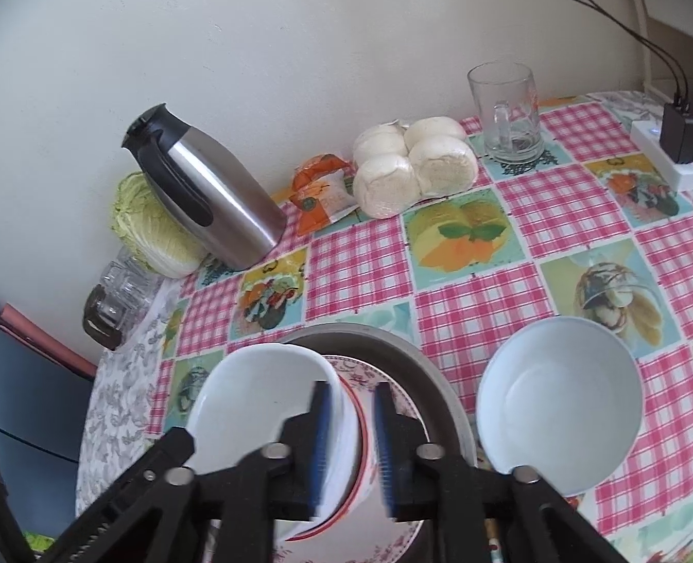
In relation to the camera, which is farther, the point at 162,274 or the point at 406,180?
the point at 162,274

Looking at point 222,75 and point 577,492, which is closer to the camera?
point 577,492

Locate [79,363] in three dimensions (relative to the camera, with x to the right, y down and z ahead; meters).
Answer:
(-1.373, 0.382, 1.145)

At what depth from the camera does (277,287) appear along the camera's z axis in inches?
15.91

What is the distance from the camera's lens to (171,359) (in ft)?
1.426

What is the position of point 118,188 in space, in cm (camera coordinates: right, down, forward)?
(-37.3, -16.2, 40.4)

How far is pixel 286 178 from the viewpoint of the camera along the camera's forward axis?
1.886 feet

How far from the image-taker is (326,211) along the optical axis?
0.403 metres

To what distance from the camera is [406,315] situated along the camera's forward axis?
29.7 centimetres

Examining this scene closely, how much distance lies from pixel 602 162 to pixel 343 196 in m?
0.346

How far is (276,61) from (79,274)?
2.824 ft

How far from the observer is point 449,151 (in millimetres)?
306

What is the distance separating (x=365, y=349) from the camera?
231 mm

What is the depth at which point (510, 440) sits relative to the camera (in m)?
0.171

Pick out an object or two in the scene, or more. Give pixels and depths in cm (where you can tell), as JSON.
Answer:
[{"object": "power strip", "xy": [680, 175]}, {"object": "glass mug", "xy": [507, 114]}, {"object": "basin", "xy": [425, 372], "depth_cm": 19.5}]

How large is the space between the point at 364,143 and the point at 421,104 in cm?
18.6

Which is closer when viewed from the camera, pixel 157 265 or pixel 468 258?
pixel 468 258

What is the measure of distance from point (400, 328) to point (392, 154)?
191 millimetres
